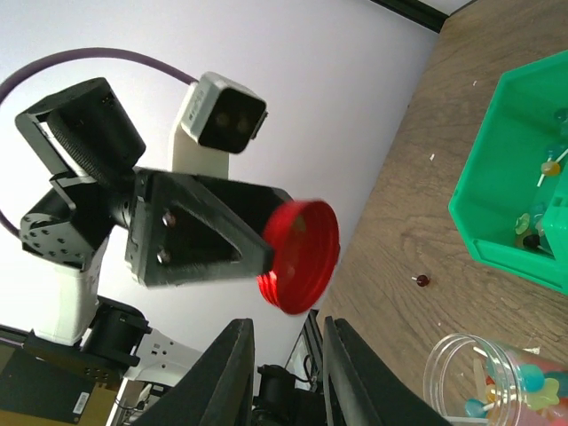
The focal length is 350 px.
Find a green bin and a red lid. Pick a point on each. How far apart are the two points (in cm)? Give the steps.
Green bin: at (498, 190), depth ≈ 33.8 cm
Red lid: at (303, 228), depth ≈ 19.6 cm
Gap across the image ≈ 20.3 cm
Depth gap = 33.8 − 19.6 = 14.2 cm
Straight-line distance = √(gap across the image² + depth gap²) = √(20.3² + 14.2²) = 24.8 cm
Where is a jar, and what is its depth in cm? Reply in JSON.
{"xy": [517, 388], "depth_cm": 20.1}
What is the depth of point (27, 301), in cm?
81.3
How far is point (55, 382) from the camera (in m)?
0.923
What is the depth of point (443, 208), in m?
0.491
